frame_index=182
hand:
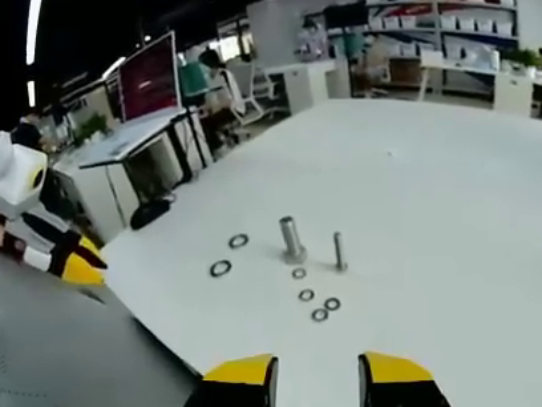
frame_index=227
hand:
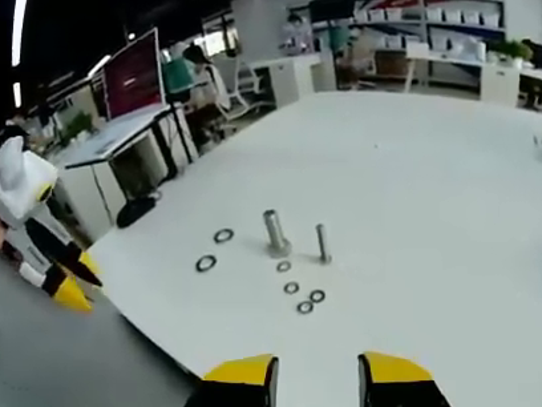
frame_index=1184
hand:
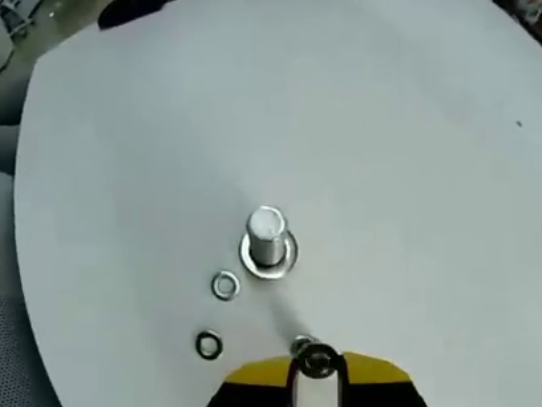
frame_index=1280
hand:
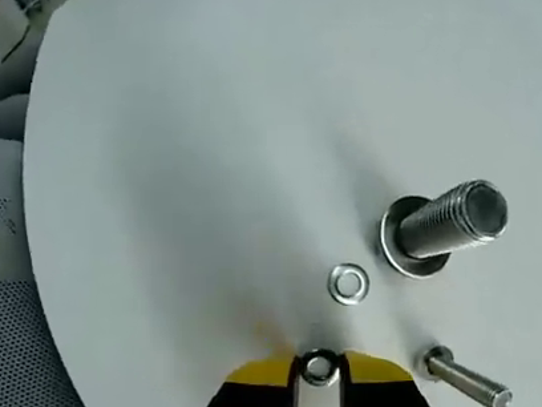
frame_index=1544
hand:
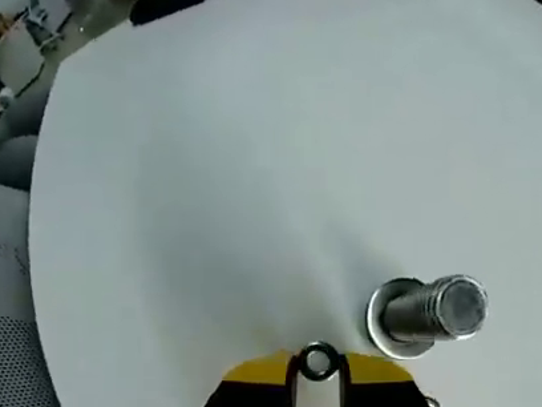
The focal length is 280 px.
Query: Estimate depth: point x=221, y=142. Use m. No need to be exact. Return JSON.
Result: {"result_m": 0.2}
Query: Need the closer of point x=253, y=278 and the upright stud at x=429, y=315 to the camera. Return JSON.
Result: {"result": "upright stud at x=429, y=315"}
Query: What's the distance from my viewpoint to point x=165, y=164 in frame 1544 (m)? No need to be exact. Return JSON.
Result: {"result_m": 0.2}
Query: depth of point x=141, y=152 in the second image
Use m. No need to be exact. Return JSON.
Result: {"result_m": 2.2}
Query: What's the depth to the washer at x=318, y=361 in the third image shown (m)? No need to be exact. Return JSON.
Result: {"result_m": 0.1}
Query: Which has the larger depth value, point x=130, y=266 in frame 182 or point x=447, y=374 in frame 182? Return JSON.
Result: {"result": "point x=130, y=266 in frame 182"}
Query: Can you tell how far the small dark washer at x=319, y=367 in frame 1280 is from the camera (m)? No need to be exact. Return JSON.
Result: {"result_m": 0.1}
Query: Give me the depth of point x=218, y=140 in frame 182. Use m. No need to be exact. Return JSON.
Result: {"result_m": 2.8}
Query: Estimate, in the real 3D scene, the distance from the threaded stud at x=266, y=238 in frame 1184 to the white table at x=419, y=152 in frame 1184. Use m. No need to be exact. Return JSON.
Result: {"result_m": 0.2}
